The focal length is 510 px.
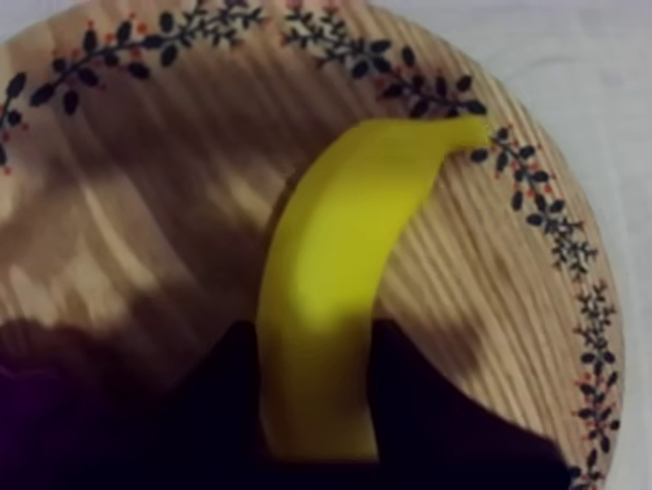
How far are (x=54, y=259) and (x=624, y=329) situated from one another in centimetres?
22.8

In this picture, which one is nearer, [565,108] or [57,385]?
[57,385]

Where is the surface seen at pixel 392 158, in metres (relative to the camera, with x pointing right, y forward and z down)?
(0.019, 0.145, -0.025)

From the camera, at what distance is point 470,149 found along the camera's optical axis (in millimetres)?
169

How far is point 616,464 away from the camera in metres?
0.200

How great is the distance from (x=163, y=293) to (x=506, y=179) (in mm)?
123

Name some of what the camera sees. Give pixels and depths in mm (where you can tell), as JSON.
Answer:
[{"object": "round wooden board", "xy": [116, 170], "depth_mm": 140}, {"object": "yellow banana", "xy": [340, 248]}]

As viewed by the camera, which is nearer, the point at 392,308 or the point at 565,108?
the point at 392,308

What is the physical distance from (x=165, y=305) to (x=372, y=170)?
73 mm

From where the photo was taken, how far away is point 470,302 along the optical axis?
17.3 centimetres

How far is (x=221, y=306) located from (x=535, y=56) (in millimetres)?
156

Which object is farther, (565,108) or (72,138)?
(565,108)

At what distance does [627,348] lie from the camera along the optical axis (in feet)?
0.658

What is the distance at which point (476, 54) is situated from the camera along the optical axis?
178 millimetres

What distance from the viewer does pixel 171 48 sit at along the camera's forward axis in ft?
0.469

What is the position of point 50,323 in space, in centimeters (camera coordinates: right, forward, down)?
(-8.3, 13.5, 2.4)

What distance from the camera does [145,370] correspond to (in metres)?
0.144

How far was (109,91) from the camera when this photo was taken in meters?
0.138
